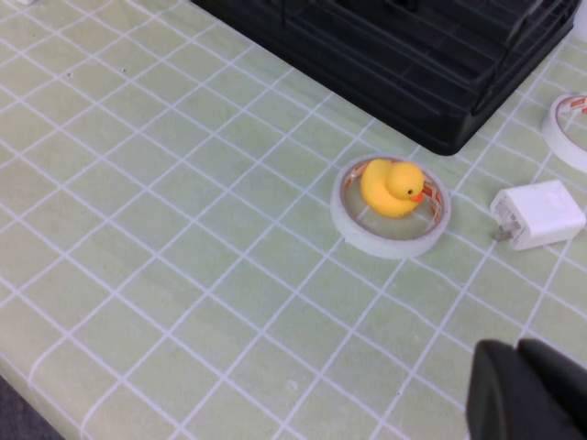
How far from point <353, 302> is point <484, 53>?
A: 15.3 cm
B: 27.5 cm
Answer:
B
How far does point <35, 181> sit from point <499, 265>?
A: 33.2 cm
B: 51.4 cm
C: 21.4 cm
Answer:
A
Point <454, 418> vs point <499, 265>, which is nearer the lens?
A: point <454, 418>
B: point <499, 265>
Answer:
A
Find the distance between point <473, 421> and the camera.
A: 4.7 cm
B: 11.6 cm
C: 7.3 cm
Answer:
B
